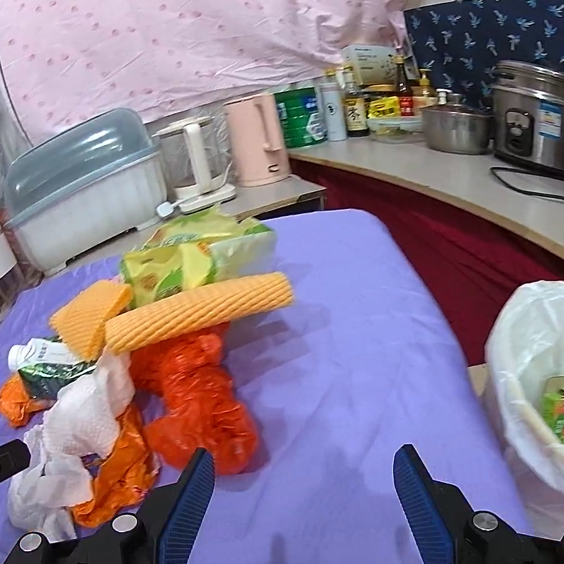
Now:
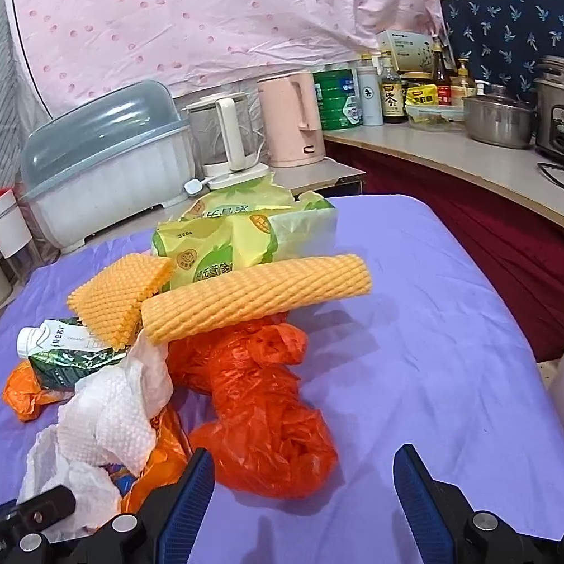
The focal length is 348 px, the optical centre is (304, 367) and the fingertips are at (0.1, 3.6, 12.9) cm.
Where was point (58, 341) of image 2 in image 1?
[42, 356]
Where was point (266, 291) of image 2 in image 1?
[200, 308]
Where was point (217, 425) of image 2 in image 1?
[165, 417]
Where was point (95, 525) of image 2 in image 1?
[74, 505]
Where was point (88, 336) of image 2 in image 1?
[67, 351]
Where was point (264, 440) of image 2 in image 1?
[196, 426]
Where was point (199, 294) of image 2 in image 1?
[149, 313]
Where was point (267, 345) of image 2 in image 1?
[198, 351]
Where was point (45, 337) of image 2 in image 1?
[32, 353]
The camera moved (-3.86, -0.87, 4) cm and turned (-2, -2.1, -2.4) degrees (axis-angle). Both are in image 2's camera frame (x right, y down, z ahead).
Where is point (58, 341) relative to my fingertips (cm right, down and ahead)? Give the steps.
Same point in image 1: (42, 356)
Lens distortion: too large to triangulate
Depth by eye ≈ 22.9 cm
Right of the camera ≈ -19.9 cm
Down from the camera ≈ -2.2 cm
From the fingertips = (right, down, depth) − fingertips = (-19.9, -2.2, 22.9) − (0.1, 3.6, 12.9) = (-20.0, -5.8, 10.0) cm
If I closed now, would that point be between the fingertips? no
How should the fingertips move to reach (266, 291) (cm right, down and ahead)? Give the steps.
Same point in image 1: (200, 308)
Lens distortion: too large to triangulate
Depth by eye ≈ 18.5 cm
Right of the camera = (x − centre x) × depth / focal length = (266 − 304) × 18.5 / 348 = -2.0 cm
Down from the camera = (y − centre y) × depth / focal length = (291 − 367) × 18.5 / 348 = -4.0 cm
From the fingertips = (right, down, depth) − fingertips = (-2.0, -4.0, 18.5) − (0.1, 3.6, 12.9) = (-2.1, -7.6, 5.6) cm
If I closed now, would that point be between the fingertips? no
